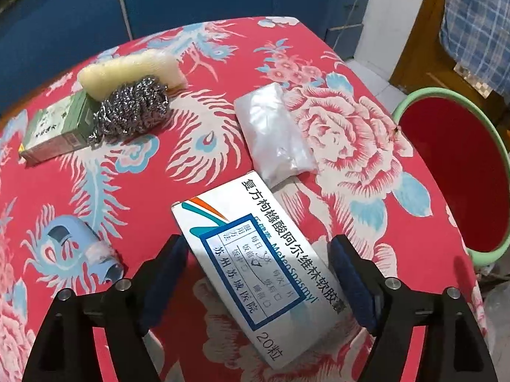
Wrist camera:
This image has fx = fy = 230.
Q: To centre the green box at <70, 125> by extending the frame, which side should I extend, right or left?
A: Left.
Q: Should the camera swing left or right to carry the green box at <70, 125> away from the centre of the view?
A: Right.
